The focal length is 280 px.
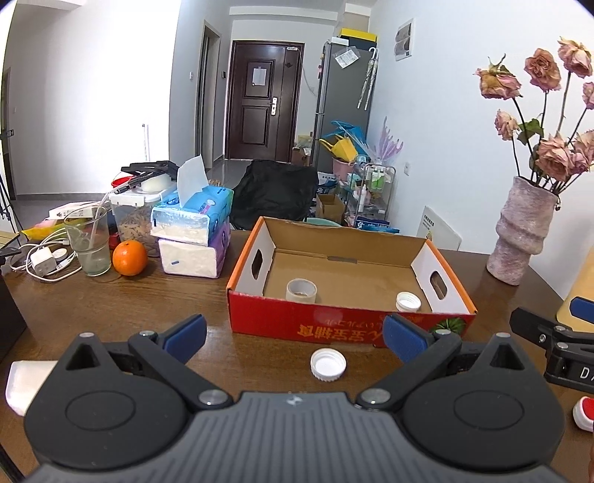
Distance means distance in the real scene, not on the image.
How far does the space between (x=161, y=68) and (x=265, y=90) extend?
236.2 cm

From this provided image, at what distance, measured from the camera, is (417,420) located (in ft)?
0.16

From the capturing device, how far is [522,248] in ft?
1.50

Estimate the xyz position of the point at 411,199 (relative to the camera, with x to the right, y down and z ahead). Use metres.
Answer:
(0.750, -0.315, 1.672)

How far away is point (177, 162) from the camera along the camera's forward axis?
266.6 centimetres

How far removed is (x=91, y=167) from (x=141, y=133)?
78.9cm

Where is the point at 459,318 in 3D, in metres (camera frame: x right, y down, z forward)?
(0.213, 0.092, 0.309)

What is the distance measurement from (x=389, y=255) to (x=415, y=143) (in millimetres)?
1443

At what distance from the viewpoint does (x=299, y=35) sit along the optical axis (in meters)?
3.48

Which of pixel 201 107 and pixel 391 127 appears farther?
pixel 201 107

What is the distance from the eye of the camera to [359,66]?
7.873ft

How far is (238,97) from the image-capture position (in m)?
4.04

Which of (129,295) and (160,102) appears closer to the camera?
(129,295)

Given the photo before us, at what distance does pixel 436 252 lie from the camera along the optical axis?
17.98 inches

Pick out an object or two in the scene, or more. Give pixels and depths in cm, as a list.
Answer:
- white ribbed plastic bottle cap (328, 364): 30.1 cm
- dark wooden tabletop (111, 308): 34.4 cm
- red cardboard box (345, 327): 32.4 cm
- beige tape roll (301, 290): 42.5 cm

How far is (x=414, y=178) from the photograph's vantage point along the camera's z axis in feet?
5.40

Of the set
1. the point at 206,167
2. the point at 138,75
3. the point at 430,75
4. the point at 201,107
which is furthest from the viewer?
the point at 206,167

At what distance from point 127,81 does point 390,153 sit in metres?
2.54
